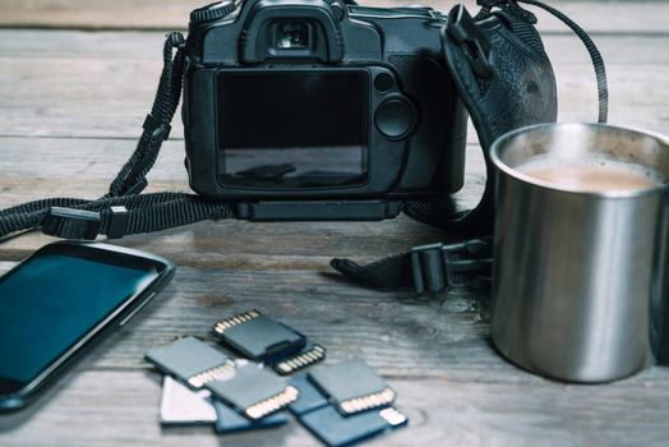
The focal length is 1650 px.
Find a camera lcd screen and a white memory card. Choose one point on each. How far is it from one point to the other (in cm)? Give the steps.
Camera lcd screen: at (293, 128), depth ≈ 66.0 cm
White memory card: at (184, 405), depth ≈ 53.2 cm
Gap in the image plane ≈ 10.2 cm
Depth gap = 66.0 - 53.2 = 12.8 cm
Distance = √(gap in the image plane² + depth gap²) = √(10.2² + 12.8²) = 16.4 cm
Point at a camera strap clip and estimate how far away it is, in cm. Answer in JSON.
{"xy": [84, 222], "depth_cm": 63.3}
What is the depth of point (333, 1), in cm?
63.7
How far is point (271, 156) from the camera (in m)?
0.669
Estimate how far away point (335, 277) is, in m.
0.621
